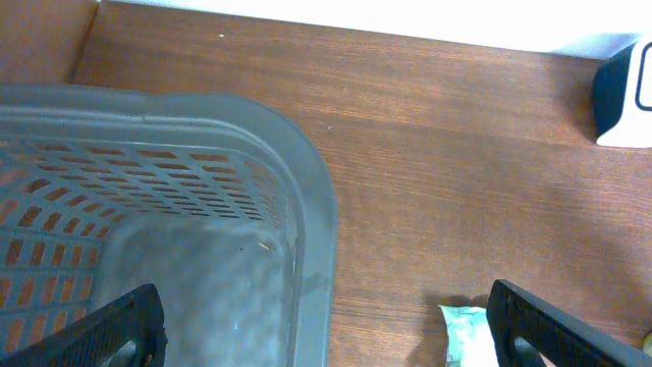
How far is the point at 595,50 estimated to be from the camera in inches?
19.35

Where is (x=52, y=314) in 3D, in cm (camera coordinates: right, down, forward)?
(-28.9, 13.7, 34.4)

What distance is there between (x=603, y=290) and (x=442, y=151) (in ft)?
0.891

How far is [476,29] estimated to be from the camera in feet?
1.594

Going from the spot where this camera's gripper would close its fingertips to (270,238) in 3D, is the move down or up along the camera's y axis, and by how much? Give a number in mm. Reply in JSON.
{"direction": "down", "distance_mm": 35}

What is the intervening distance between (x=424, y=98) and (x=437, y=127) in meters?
0.050

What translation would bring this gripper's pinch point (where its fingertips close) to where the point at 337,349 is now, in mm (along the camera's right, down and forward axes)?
(14, 169, 311)

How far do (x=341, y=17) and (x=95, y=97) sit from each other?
41.2cm

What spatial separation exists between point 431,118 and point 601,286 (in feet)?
1.026

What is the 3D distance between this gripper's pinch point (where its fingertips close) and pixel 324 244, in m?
0.067

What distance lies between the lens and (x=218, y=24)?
0.521m

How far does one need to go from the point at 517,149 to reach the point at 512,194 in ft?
0.222

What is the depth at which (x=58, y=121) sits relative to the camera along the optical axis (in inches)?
7.36

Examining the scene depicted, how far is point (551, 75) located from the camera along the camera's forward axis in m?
0.502

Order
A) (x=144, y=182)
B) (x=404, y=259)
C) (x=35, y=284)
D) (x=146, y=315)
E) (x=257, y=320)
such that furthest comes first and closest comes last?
(x=404, y=259) > (x=257, y=320) > (x=35, y=284) > (x=144, y=182) > (x=146, y=315)

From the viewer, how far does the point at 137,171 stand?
10.42 inches

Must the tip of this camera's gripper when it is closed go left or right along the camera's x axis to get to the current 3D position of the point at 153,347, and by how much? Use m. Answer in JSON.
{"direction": "left", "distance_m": 0.049}

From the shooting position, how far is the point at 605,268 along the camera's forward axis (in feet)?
1.414

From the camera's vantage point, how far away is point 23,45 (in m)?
0.418

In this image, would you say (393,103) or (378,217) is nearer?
(378,217)

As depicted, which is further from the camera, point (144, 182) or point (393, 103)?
point (393, 103)

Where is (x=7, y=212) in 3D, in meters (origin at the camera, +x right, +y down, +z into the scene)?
(-0.261, 0.023, 0.267)

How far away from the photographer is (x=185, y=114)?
180 mm

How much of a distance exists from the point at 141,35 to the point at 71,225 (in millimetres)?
321

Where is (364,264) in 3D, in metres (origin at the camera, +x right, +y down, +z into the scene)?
(0.048, 0.104, 0.432)

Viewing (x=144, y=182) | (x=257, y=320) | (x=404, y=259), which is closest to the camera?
(x=144, y=182)

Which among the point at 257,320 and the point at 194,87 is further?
the point at 194,87
